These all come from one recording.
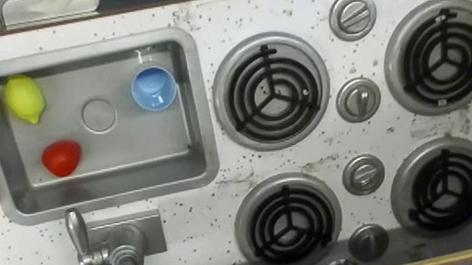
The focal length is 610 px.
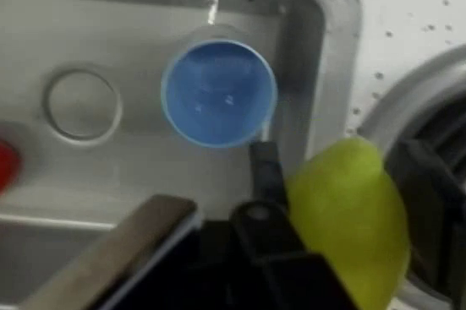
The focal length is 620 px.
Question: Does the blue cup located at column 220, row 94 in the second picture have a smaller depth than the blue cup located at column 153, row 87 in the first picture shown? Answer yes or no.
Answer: yes

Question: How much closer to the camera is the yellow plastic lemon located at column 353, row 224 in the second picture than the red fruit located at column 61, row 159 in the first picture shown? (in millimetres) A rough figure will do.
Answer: 567

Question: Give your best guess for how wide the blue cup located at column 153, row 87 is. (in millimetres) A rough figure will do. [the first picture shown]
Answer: 51

